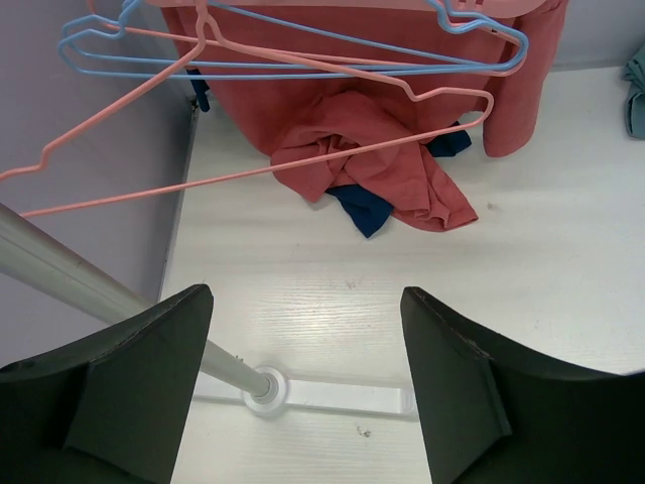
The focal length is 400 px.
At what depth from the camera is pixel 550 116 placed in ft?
2.032

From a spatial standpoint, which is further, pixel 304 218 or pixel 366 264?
pixel 304 218

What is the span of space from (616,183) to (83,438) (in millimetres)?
687

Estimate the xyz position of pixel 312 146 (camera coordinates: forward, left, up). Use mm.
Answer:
(592, 8, 152)

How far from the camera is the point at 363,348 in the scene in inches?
20.10

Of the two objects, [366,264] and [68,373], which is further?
[366,264]

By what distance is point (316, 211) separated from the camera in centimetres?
60.6

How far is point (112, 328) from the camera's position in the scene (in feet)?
0.328

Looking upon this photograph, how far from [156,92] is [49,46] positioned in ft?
0.736

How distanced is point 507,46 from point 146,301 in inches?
17.11

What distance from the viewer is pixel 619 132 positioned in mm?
591

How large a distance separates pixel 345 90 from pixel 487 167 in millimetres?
246

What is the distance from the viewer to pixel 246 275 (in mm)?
577

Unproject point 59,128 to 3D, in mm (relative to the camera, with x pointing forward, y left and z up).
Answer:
(431, 286, 132)

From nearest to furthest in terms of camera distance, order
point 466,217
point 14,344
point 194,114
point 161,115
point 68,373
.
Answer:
point 68,373
point 14,344
point 466,217
point 161,115
point 194,114

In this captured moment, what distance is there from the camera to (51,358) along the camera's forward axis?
0.263ft

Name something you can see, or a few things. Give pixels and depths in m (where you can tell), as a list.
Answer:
- navy garment (365, 207): 0.571 m
- coral-red shirt (373, 151): 0.548 m
- thin pale pink hanger (122, 197)

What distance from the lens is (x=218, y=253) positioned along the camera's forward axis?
0.599m
